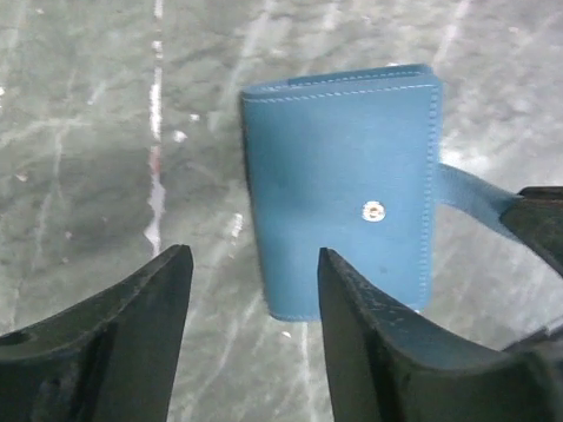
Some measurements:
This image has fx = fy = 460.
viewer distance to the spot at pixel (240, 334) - 220 millimetres.
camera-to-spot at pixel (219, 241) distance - 195 millimetres.
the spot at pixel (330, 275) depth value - 133 millimetres.
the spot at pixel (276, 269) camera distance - 204 millimetres.
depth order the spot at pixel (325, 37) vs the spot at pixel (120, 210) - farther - The spot at pixel (325, 37).
